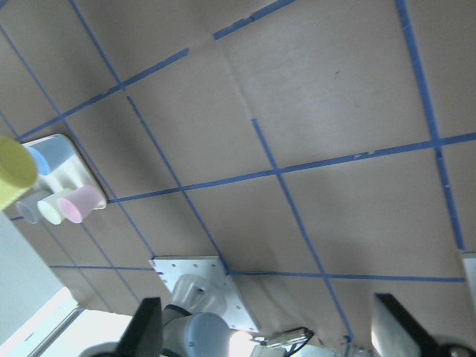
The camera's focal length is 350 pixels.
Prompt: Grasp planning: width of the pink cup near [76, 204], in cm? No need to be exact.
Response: 7 centimetres

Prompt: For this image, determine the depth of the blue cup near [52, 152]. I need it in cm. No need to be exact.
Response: 80 centimetres

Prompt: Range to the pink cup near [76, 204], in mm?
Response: 842 millimetres

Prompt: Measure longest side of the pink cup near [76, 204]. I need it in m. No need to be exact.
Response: 0.10 metres

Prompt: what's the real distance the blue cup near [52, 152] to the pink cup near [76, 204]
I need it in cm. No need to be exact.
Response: 14 centimetres

